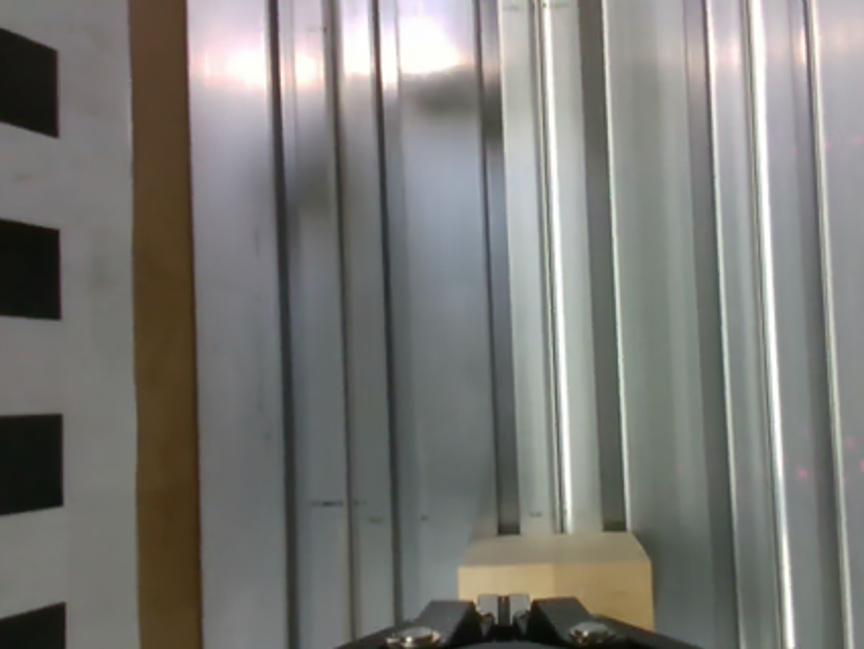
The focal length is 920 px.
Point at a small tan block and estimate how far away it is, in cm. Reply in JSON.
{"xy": [588, 568], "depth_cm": 28.2}
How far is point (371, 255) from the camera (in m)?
0.350
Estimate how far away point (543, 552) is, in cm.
30.5
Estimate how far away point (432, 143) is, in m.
0.351
